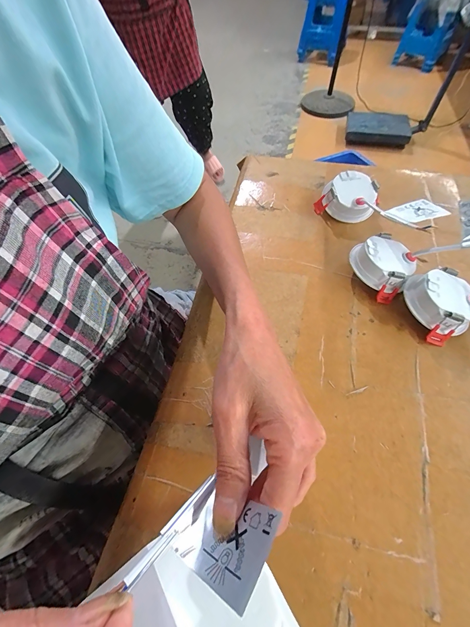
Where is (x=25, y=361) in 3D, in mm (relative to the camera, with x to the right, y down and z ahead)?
(-132, 30, 179)

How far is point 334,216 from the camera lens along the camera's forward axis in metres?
0.385

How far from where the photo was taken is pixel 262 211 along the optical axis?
1.310ft

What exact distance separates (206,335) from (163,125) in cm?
19.6

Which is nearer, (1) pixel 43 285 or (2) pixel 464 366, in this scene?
(1) pixel 43 285

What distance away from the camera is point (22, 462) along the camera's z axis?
0.871ft

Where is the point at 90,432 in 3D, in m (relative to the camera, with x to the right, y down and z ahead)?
(-0.146, 0.120, 0.286)

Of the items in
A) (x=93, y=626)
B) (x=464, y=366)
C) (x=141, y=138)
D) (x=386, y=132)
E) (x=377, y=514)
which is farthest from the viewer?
(x=386, y=132)

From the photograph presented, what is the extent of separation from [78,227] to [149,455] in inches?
7.26

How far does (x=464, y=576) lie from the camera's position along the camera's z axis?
0.627ft

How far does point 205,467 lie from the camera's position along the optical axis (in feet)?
0.750

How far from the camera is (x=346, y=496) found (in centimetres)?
21.8

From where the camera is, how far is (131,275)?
0.253 m

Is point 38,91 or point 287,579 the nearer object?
point 38,91

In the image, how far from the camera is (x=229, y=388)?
0.543ft

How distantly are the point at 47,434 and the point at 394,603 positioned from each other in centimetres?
31.1

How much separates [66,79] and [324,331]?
0.916 feet

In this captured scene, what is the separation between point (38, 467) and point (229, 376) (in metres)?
0.238

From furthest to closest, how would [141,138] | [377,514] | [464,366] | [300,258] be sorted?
[300,258], [464,366], [141,138], [377,514]

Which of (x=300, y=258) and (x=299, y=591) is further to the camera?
(x=300, y=258)

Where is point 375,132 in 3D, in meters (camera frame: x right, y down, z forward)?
(1.078, -1.390, 2.170)

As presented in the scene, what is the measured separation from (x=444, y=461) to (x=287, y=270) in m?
0.232

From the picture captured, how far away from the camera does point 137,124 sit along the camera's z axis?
227mm
